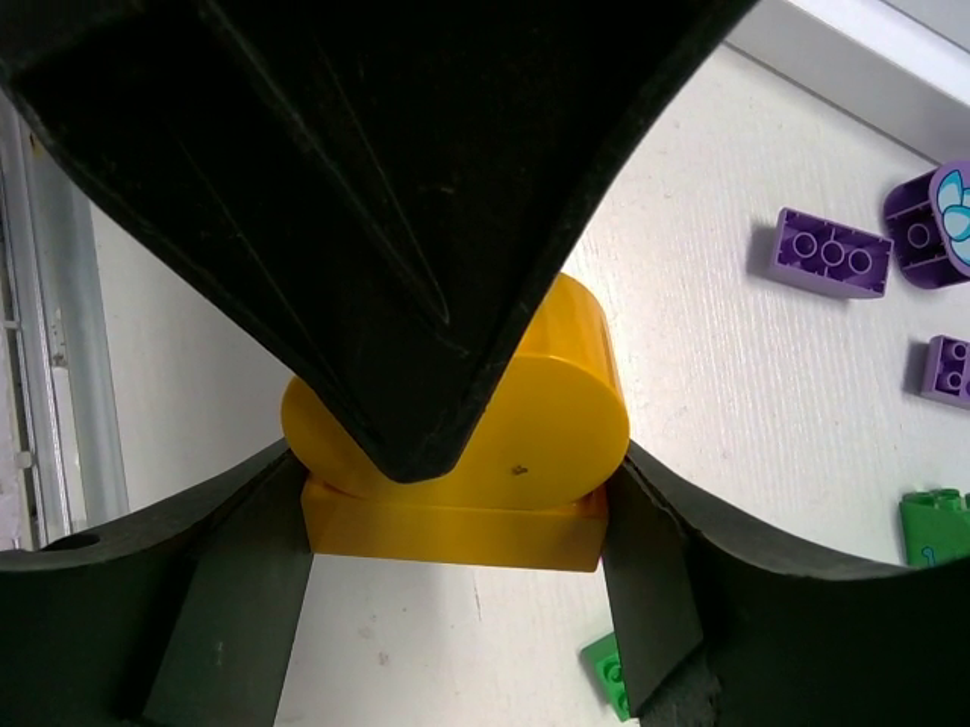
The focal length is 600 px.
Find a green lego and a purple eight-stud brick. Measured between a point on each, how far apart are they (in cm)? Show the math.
Green lego: at (600, 655), depth ≈ 28.7 cm
Purple eight-stud brick: at (837, 261), depth ≈ 30.8 cm
Difference across the image ≈ 23.4 cm
Depth difference = 30.8 - 28.7 = 2.1 cm
Straight-line distance = sqrt(difference across the image^2 + depth difference^2) = sqrt(23.4^2 + 2.1^2) = 23.5 cm
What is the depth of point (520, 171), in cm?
6.7
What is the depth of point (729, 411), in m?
0.32
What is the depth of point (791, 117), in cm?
33.2
